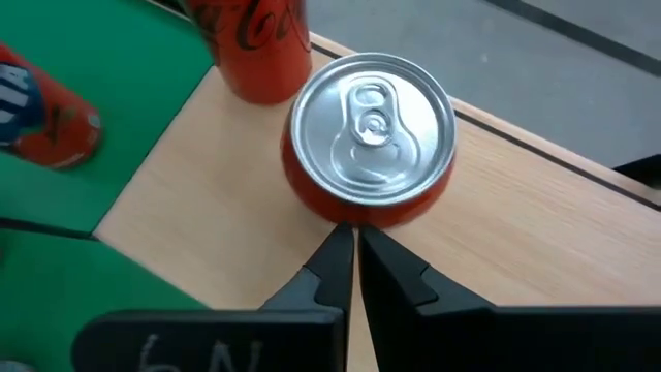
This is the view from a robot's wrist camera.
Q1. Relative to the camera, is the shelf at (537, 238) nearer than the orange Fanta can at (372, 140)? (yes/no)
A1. no

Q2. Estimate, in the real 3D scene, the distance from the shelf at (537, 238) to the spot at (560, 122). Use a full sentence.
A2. Going straight from the shelf at (537, 238) to the spot at (560, 122) covers 118 centimetres.

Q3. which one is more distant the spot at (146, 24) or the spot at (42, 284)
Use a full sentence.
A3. Of the spot at (146, 24) and the spot at (42, 284), the one sitting further away is the spot at (146, 24).

